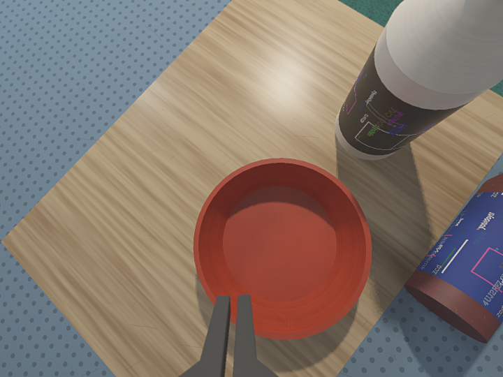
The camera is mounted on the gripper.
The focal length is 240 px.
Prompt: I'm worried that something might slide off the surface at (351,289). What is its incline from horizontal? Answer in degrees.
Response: 72°.

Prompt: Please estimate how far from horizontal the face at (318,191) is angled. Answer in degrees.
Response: 66°.

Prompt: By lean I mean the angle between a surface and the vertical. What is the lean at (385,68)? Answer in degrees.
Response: 0°.

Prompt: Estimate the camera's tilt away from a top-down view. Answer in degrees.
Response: 12°.

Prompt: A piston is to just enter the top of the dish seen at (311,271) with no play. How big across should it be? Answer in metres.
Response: 0.13m.

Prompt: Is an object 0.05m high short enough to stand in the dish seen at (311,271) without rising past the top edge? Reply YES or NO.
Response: NO.

